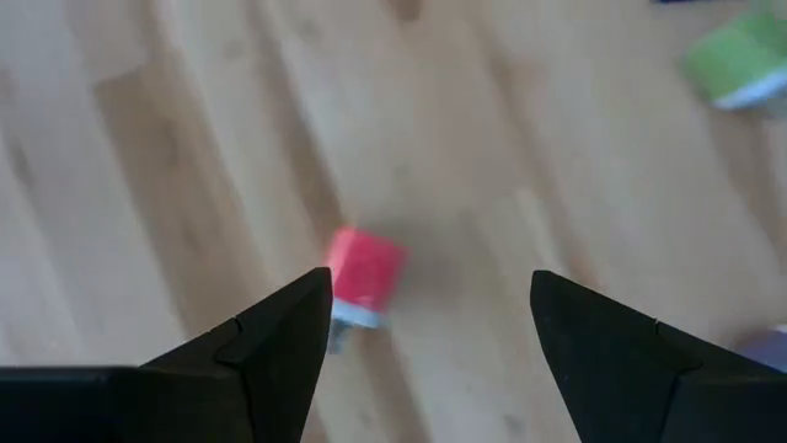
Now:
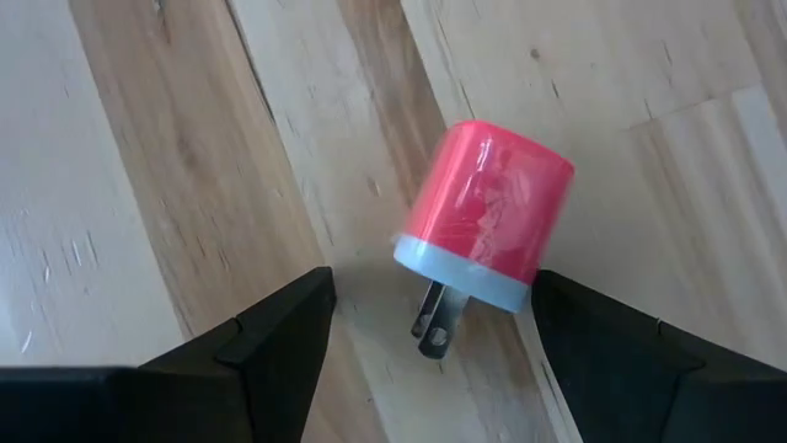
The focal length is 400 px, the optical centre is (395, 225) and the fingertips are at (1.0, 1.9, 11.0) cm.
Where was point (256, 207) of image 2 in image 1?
[231, 266]
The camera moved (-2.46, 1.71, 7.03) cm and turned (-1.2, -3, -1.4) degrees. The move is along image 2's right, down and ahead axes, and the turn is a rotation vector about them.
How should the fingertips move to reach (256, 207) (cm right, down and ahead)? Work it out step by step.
Match in image 1: (231, 266)
Lens distortion: small
With the camera's turn undone = (231, 266) rotated by (1.2, 3, 1.4) degrees = (254, 253)
Parallax in y = 253 - 207 = 46 px
Pixels from centre = 253 - 225 = 28 px
Depth = (focal length * move down - pixels from centre * move ahead) / parallax = (400 * 1.71 - 28 * 7.03) / 46 = (684 - 196.84) / 46 = 487.16 / 46 = 10.6 cm
Right of the camera = (x - centre x) * depth / focal length = (256 - 395) * 10.6 / 400 = -3.7 cm
Down from the camera = (y - centre y) * depth / focal length = (207 - 225) * 10.6 / 400 = -0.5 cm
Offset = (right, down, depth) - fingertips = (-3.7, -0.5, 10.6) - (1.0, 1.9, 11.0) = (-4.7, -2.4, -0.4) cm
Between the fingers? no
